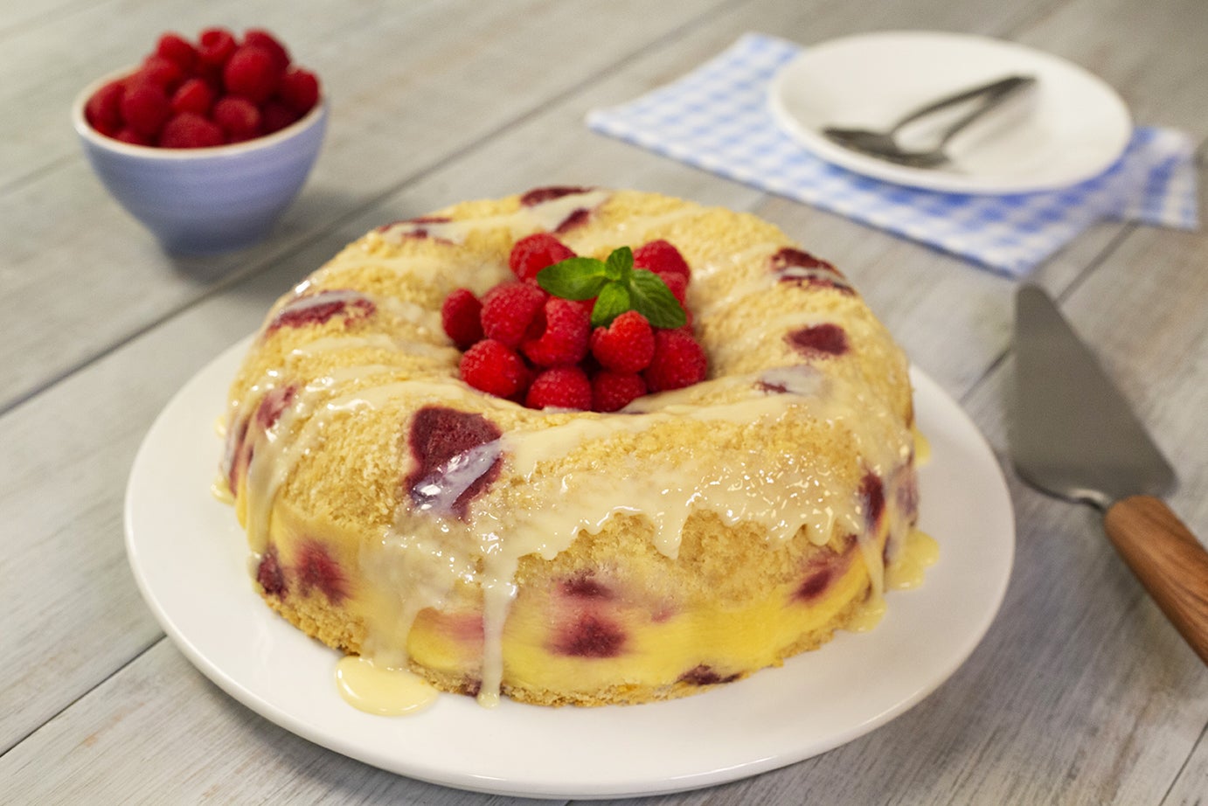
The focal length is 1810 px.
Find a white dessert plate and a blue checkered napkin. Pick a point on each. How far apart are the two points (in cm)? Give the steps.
White dessert plate: at (942, 68), depth ≈ 101.8 cm
Blue checkered napkin: at (935, 218), depth ≈ 92.4 cm
Gap in the image plane ≈ 9.6 cm
Depth gap = 101.8 − 92.4 = 9.4 cm
Total distance = √(gap in the image plane² + depth gap²) = √(9.6² + 9.4²) = 13.4 cm
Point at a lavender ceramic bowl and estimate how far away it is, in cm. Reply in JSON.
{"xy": [204, 182], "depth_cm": 83.2}
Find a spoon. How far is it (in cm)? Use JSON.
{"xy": [933, 154], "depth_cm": 95.3}
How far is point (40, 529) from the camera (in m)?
0.724
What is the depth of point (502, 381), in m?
0.671
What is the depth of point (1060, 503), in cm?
74.8
